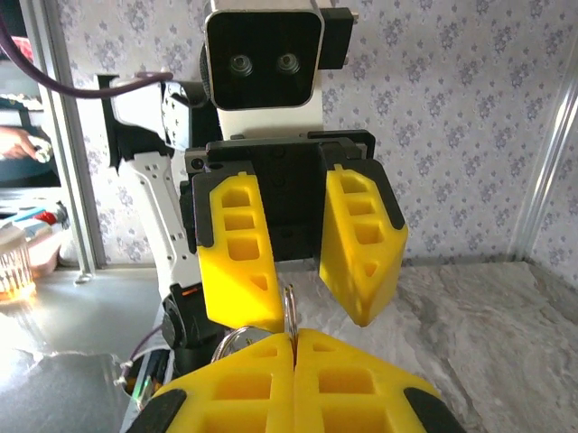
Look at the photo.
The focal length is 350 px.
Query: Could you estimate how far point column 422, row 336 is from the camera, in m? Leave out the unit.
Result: 0.596
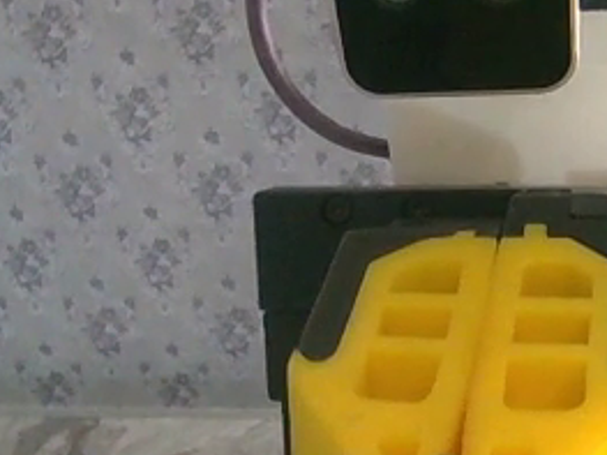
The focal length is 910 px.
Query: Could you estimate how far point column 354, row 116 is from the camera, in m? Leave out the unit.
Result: 0.712
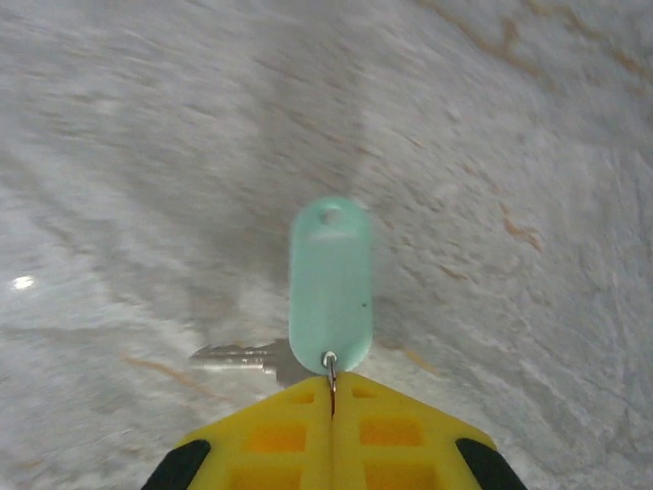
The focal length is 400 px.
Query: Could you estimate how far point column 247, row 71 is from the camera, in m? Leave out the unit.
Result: 0.117
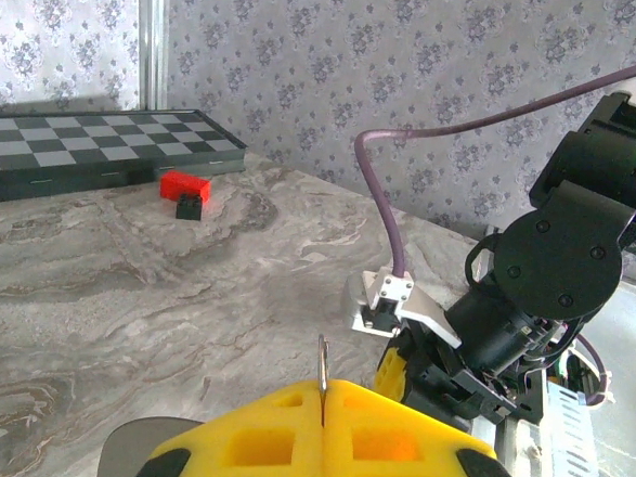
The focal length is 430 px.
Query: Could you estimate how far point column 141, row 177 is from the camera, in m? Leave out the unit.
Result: 0.594
